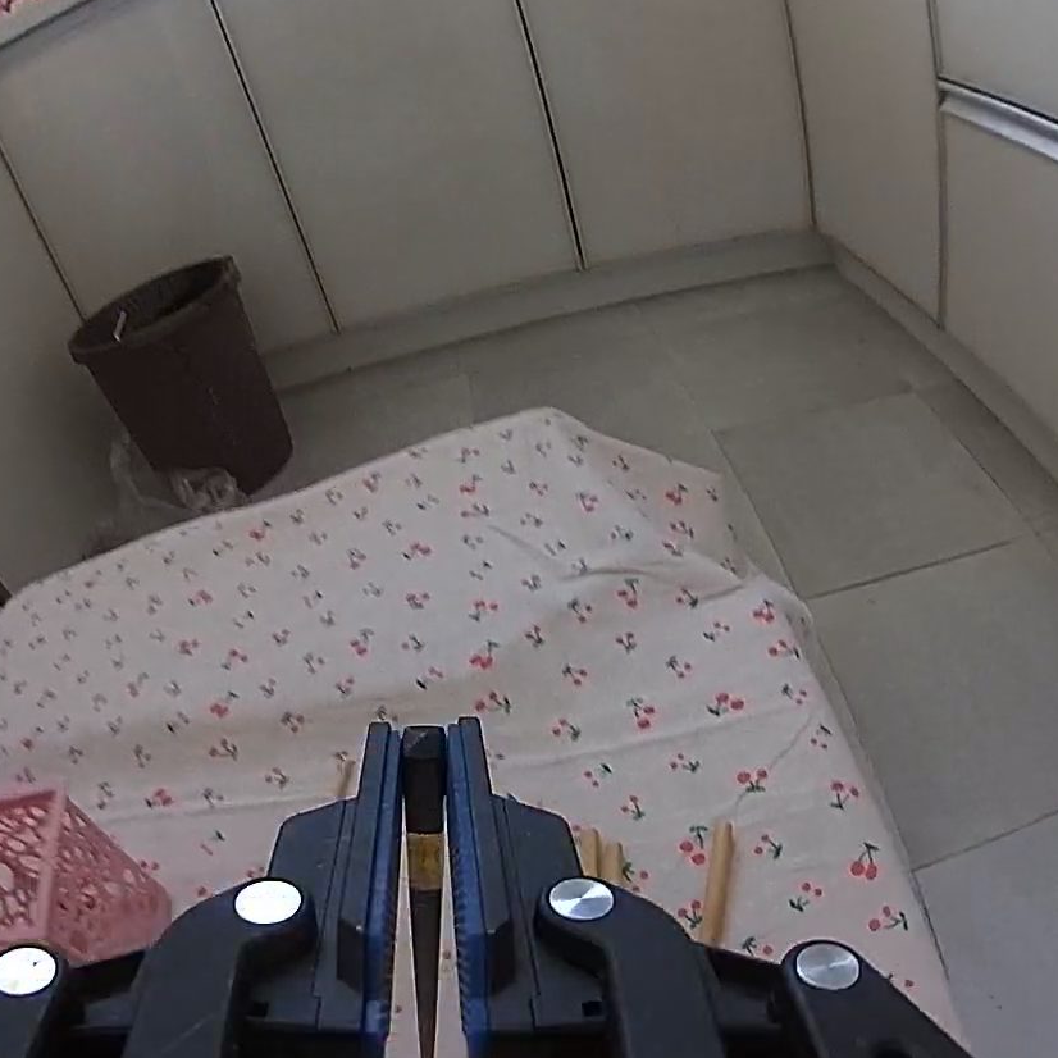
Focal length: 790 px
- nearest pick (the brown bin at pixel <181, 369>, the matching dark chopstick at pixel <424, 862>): The matching dark chopstick
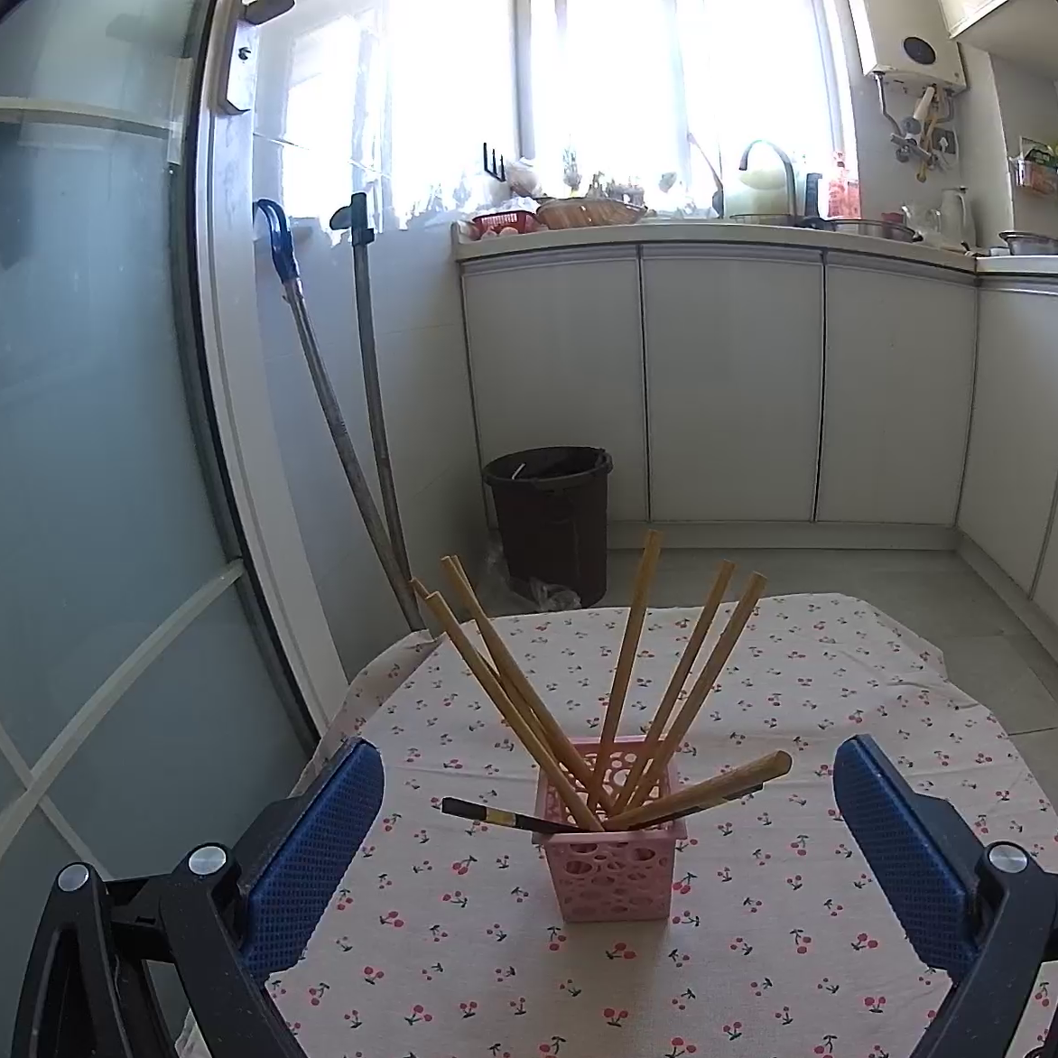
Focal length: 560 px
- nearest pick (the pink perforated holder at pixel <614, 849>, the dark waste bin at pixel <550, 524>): The pink perforated holder
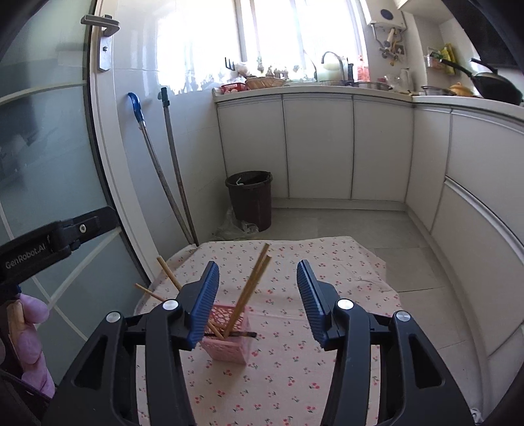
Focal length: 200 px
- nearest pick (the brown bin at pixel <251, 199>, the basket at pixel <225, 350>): The basket
